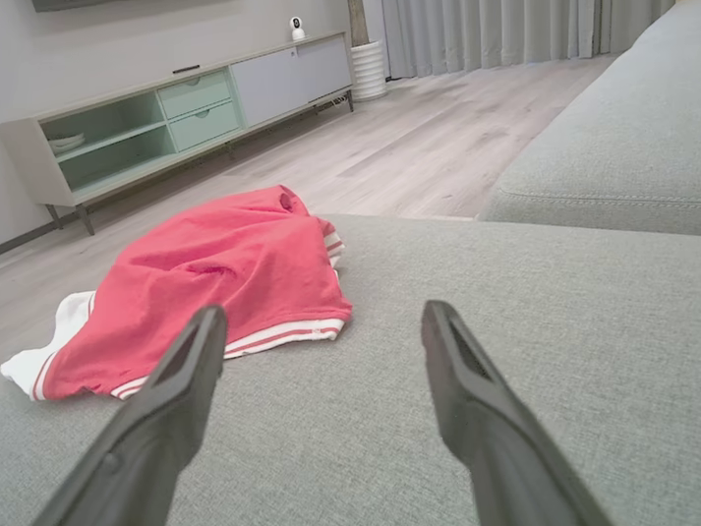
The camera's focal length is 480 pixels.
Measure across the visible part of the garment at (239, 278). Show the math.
Physical span ≈ 28.4 cm
Edge pixels: (55, 331), (341, 250)
Span in the image = √((341 − 55)² + (331 − 250)²) = 297 px
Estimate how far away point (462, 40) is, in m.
3.649
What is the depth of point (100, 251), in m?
1.838
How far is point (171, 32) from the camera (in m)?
2.553
